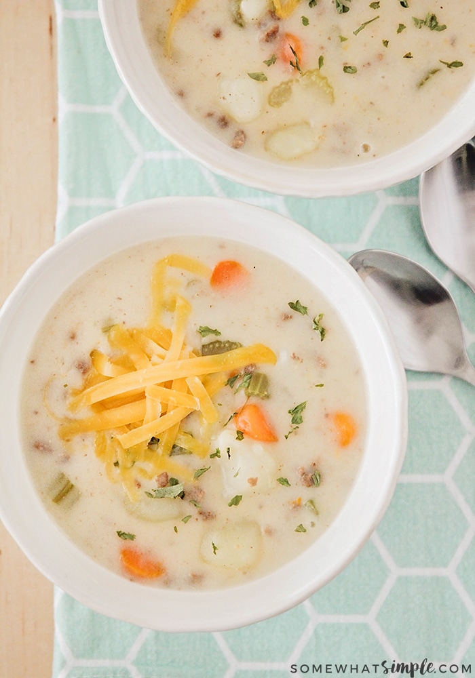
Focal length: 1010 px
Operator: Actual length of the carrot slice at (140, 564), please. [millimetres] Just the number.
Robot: 16
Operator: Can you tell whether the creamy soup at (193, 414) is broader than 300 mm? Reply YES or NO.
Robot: NO
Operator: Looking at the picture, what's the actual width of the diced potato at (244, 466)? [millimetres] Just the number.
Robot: 18
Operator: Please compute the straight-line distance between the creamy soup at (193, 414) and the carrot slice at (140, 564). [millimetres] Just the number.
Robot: 56
